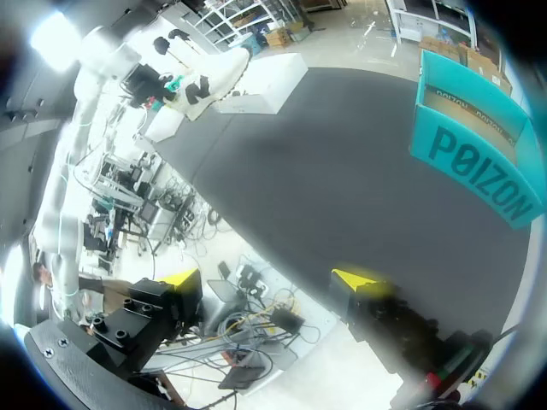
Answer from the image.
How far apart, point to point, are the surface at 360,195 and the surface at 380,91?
36 cm.
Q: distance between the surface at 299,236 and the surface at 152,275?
263 cm.
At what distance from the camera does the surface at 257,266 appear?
117 cm.
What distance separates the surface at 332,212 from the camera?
38 cm.
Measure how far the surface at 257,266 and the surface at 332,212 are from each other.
90 cm.
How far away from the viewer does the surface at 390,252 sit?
29 cm.
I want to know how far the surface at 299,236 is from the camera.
40 cm.
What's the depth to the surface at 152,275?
212 cm.
